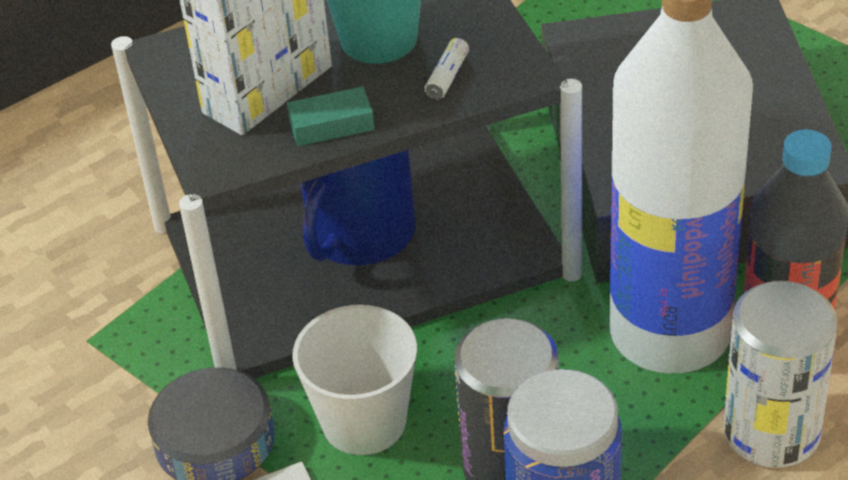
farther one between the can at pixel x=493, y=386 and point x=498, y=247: Point x=498, y=247.
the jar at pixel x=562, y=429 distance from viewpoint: 110 cm.
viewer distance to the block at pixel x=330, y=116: 122 cm.
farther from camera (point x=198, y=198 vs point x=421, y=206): Point x=421, y=206.
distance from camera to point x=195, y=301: 138 cm.
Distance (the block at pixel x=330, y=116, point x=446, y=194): 23 cm.
